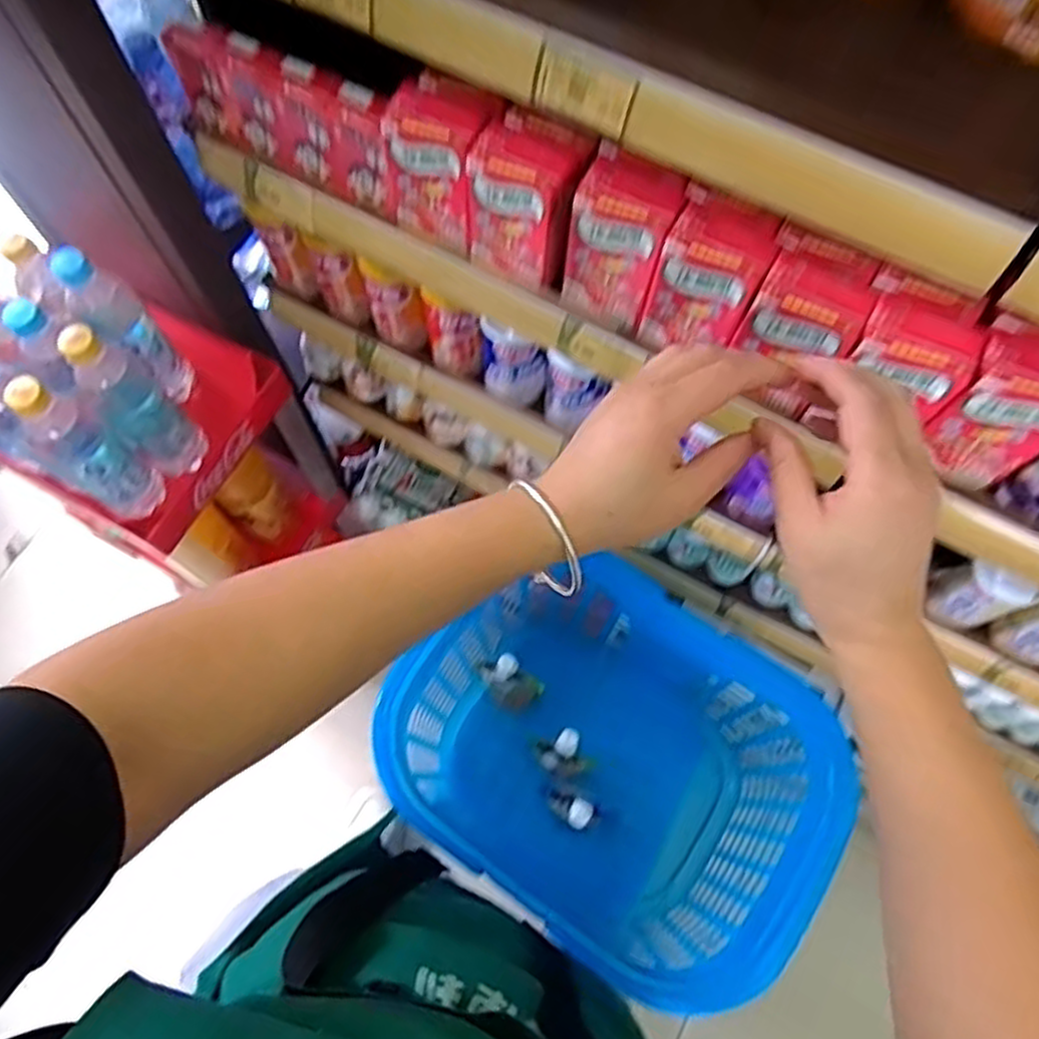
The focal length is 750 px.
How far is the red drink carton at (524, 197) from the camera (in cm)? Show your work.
Edge pixels: (542, 115), (496, 274)
Physical span ≈ 11.9 cm
Span in pixels = sqrt((542 - 496)^2 + (274 - 115)^2) = 166 px
Depth = focal length * physical span / span in pixels = 750 * 11.9 / 166 = 53.8 cm
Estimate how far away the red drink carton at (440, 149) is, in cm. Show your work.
Edge pixels: (452, 79), (412, 233)
Physical span ≈ 11.8 cm
Span in pixels = sqrt((452 - 412)^2 + (233 - 79)^2) = 159 px
Depth = focal length * physical span / span in pixels = 750 * 11.8 / 159 = 55.7 cm
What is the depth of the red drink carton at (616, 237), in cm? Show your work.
Edge pixels: (644, 159), (584, 310)
Physical span ≈ 11.5 cm
Span in pixels = sqrt((644 - 584)^2 + (310 - 159)^2) = 162 px
Depth = focal length * physical span / span in pixels = 750 * 11.5 / 162 = 53.2 cm
